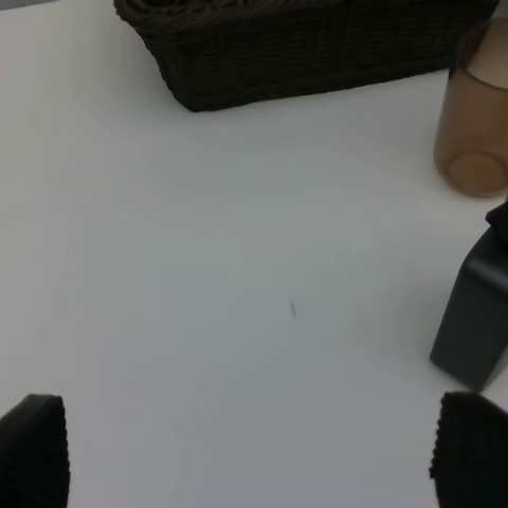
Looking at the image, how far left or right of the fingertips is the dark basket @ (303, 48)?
4.7 centimetres to the right.
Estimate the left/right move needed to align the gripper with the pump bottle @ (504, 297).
11.4 centimetres to the right.
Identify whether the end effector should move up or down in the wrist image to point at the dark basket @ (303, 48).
Up.
